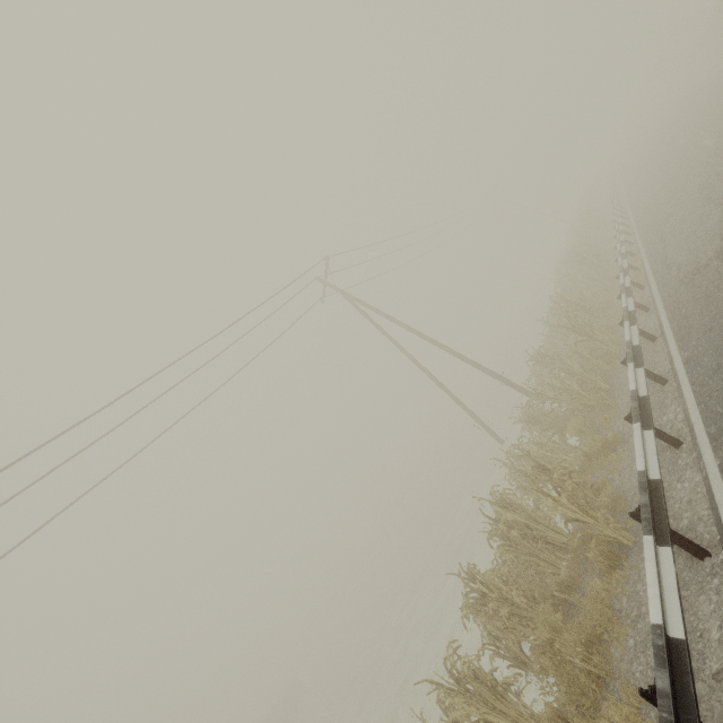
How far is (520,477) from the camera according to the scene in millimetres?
9578

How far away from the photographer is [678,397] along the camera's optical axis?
6.61 metres

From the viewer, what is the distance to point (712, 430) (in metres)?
5.17

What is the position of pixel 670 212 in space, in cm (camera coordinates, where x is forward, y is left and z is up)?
(1288, -1101, 529)

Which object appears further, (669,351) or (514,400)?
(514,400)

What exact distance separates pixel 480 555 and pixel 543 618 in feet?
30.8

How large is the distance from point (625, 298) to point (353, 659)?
2798 centimetres

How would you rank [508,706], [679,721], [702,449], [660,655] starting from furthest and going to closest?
[508,706] → [702,449] → [660,655] → [679,721]

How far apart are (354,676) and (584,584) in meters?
22.2

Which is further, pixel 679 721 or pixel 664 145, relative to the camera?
pixel 664 145

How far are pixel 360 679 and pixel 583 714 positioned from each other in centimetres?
2020

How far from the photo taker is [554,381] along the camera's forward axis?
11438mm

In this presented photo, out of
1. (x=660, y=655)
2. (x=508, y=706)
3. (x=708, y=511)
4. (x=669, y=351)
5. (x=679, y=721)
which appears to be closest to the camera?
(x=679, y=721)

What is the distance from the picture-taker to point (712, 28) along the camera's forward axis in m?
22.7

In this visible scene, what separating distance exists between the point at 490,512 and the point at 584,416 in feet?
24.7

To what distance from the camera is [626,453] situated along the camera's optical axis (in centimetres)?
715

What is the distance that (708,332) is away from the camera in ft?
21.5

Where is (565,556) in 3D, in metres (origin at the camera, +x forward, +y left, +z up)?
(7.11, -4.01, -3.83)

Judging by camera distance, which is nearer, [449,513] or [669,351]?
[669,351]

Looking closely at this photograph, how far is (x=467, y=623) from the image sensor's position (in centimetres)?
1175
